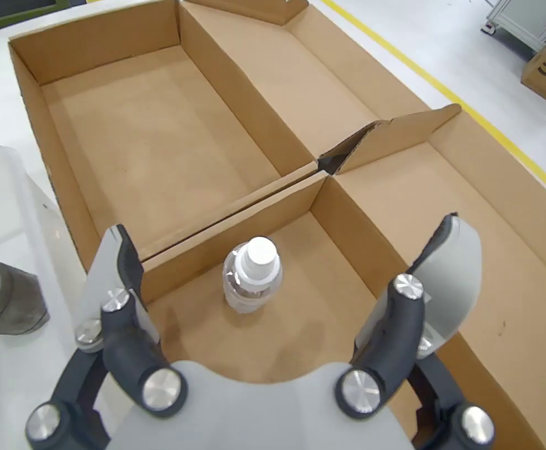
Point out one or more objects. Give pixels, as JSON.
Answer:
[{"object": "small clear bottle", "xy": [252, 281]}]

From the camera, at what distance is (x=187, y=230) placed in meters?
0.207

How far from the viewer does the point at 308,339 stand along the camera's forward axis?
0.814 feet

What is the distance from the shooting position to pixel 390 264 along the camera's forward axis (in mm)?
232

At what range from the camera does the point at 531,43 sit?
5.334 feet

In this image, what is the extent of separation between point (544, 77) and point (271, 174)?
225.5 cm

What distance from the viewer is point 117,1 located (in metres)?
0.409

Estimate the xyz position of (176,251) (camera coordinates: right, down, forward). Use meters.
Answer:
(-0.073, 0.019, 0.200)

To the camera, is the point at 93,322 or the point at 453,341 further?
the point at 453,341

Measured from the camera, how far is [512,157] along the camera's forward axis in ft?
1.005

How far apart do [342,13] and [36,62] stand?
6.327 ft

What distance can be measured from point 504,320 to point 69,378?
29.9 centimetres

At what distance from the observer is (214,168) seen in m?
0.304

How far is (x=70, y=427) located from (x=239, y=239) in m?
0.185

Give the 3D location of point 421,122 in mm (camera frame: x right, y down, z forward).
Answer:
(165, -114, 283)

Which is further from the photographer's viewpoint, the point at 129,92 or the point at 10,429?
the point at 129,92

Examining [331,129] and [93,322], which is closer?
[93,322]

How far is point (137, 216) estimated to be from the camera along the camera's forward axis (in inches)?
10.68
